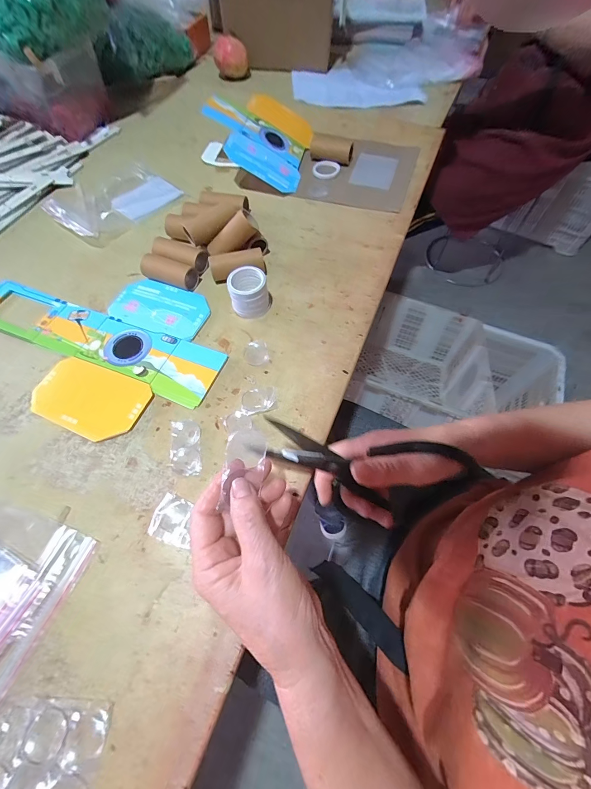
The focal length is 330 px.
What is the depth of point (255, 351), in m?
0.391
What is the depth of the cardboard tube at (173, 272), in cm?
44.0
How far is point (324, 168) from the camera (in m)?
0.562
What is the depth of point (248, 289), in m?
0.388
